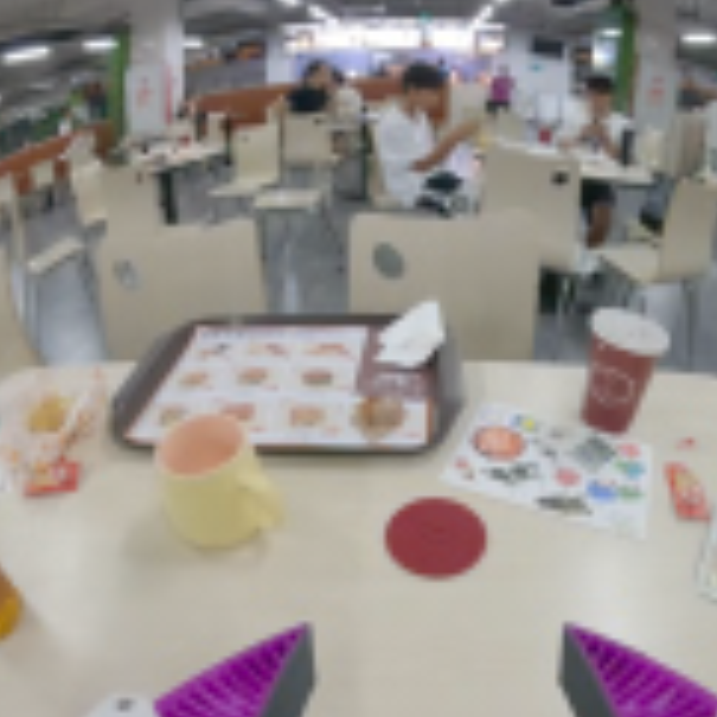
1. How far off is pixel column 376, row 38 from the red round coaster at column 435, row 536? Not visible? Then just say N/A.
about 783.3 centimeters
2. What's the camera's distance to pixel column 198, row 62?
about 683.6 centimeters
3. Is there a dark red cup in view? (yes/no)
yes
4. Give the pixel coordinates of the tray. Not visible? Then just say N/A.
column 287, row 388
